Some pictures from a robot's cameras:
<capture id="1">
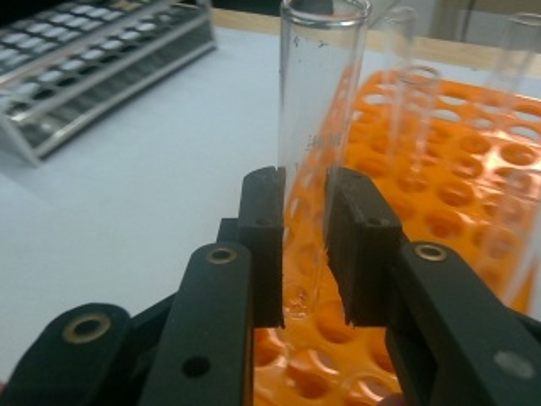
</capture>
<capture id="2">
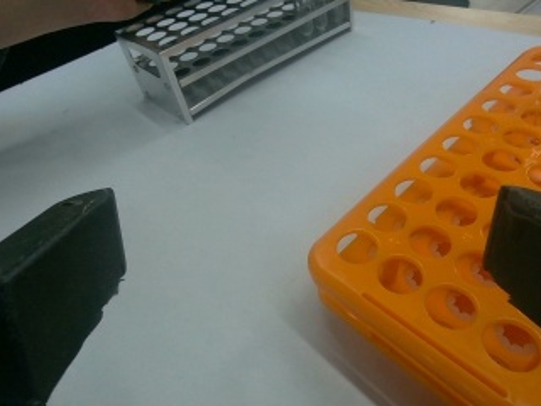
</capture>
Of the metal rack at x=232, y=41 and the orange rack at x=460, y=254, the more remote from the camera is the metal rack.
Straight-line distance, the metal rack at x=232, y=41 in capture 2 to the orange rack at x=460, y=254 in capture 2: 0.304 metres.
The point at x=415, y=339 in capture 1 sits 0.071 metres from the camera.
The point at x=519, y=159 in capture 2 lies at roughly 0.183 metres from the camera.
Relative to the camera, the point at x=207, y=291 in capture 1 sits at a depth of 0.064 metres.
